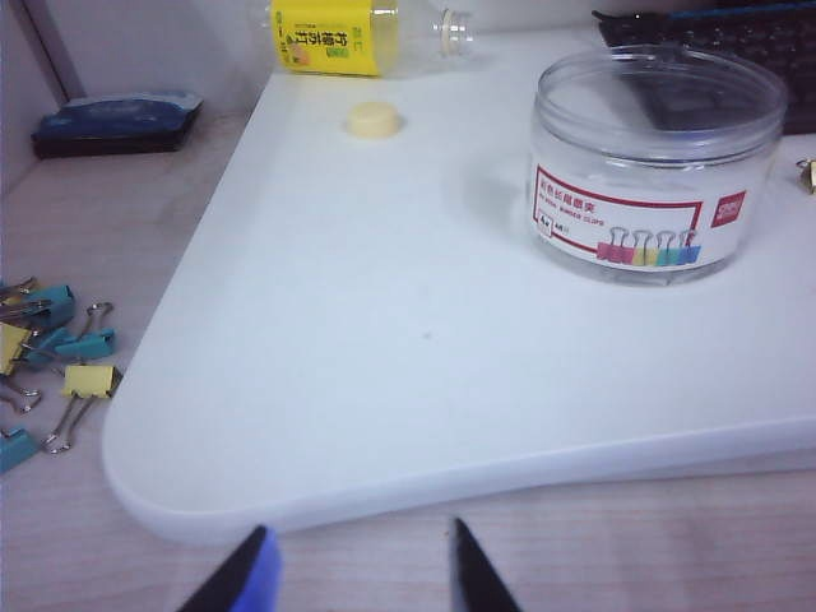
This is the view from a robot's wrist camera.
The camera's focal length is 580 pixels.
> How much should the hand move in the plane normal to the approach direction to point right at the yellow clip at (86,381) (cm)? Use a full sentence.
The alignment correction needed for the yellow clip at (86,381) in gripper coordinates is 16.4 cm to the left and 9.9 cm down.
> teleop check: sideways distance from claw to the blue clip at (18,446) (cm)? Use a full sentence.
The arm's lateral step to align the jaws with the blue clip at (18,446) is 17.9 cm to the left.
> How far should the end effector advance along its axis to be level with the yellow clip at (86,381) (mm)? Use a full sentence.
The along-axis distance from the fingertips to the yellow clip at (86,381) works out to 177 mm.
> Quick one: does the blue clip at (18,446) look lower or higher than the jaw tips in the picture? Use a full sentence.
The blue clip at (18,446) is higher in the picture.
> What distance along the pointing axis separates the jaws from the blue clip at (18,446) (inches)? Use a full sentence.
Looking down the gripper's axis, the fingertips are behind the blue clip at (18,446) by 5.5 in.
